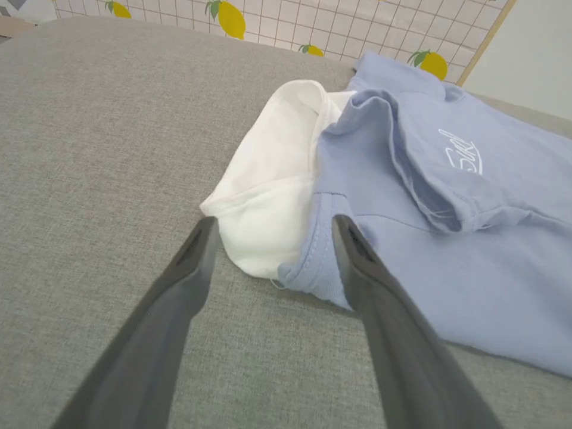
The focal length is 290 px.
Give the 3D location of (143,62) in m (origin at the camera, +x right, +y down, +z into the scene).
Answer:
(-0.144, -0.154, 0.277)

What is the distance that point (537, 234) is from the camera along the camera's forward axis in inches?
8.52

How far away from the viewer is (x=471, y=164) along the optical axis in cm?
26.0

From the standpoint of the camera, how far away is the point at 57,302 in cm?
13.9

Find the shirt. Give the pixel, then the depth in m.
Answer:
[510, 238], 0.203 m

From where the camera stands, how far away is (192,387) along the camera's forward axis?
133mm

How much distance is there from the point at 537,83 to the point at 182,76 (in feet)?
3.930

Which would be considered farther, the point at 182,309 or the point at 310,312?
the point at 310,312

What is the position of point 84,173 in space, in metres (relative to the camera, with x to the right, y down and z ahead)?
(-0.136, -0.028, 0.184)

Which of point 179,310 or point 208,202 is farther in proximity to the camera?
point 208,202

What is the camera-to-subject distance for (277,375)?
0.143m

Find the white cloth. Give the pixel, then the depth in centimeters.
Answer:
[271,190], 17.1 centimeters

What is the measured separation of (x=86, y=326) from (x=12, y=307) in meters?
0.039

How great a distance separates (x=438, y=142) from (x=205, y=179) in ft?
0.693

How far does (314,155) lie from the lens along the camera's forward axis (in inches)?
7.92

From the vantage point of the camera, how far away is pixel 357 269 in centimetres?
8.3

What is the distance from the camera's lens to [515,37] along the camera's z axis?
0.866 m

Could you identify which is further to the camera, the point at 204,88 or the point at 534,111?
the point at 534,111

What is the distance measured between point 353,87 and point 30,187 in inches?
11.44
